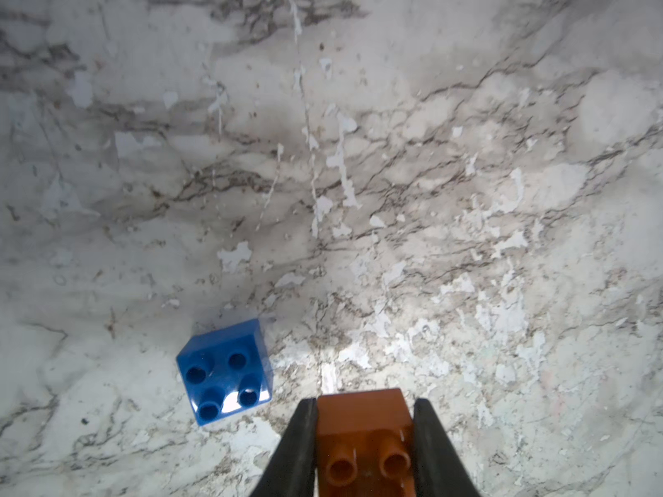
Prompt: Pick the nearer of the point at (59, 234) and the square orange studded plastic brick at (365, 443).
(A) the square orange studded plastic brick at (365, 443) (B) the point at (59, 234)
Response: A

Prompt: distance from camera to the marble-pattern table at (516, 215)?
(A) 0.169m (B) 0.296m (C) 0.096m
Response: A

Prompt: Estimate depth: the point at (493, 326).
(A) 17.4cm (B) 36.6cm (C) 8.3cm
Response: A

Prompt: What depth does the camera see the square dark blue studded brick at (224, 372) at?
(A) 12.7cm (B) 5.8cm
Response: A

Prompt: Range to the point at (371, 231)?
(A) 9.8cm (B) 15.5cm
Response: B

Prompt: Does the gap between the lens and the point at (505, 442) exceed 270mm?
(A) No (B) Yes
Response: A

